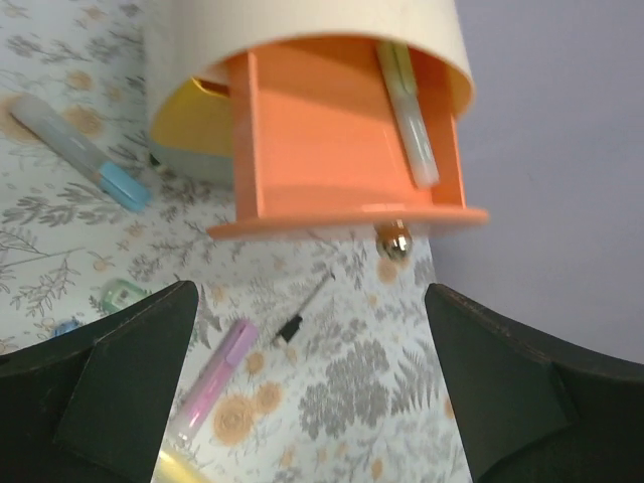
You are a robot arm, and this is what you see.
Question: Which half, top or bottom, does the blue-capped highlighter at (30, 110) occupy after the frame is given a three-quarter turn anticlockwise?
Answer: top

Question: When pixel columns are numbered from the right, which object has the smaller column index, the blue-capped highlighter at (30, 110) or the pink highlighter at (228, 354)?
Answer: the pink highlighter

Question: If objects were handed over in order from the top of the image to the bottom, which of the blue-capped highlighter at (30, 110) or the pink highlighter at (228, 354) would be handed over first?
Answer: the blue-capped highlighter

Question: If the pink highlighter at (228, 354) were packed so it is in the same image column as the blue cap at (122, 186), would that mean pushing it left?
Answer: yes

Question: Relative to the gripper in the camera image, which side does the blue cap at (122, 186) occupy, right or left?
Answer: left

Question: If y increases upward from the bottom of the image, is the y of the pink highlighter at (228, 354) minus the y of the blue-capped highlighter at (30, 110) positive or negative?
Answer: negative

